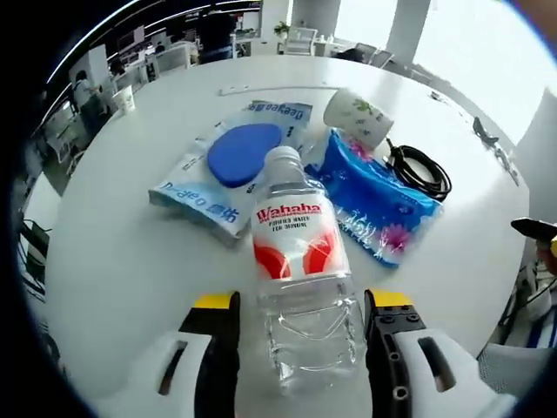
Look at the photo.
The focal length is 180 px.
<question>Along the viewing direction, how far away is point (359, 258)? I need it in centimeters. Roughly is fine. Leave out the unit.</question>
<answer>15</answer>
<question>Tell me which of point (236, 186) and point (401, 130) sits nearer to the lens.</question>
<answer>point (236, 186)</answer>
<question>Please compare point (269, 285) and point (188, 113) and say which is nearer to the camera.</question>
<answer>point (269, 285)</answer>
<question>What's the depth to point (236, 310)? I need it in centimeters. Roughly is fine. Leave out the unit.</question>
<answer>9</answer>
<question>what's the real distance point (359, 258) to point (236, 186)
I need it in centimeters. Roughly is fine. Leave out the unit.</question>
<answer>13</answer>
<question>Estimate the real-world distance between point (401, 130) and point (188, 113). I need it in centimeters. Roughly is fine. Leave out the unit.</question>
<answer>41</answer>
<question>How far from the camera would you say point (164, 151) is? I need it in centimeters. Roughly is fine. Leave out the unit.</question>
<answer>20</answer>
